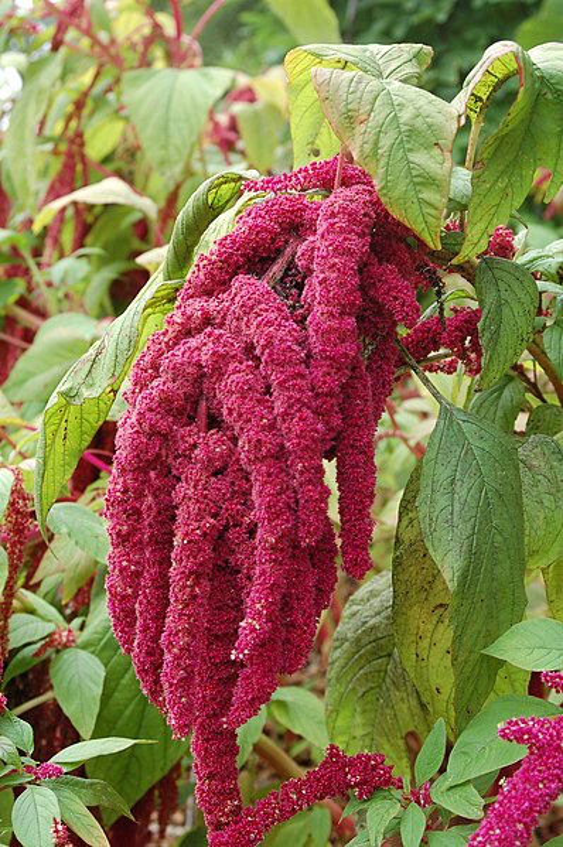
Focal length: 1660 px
### From the camera's point of view, is the fuzzy flower tassel at 260,464 or the plant stem at 422,375 farther away?
The plant stem.

### What's the depth to the green leaf at 118,349? Roughly is fine.
818 mm.

### From the image, estimate how long the fuzzy flower tassel at 260,464 really is. Roughly is fine.
308 mm.

### In the real world, how wide is the plant stem at 422,375? Roughly is fine.
4 mm.

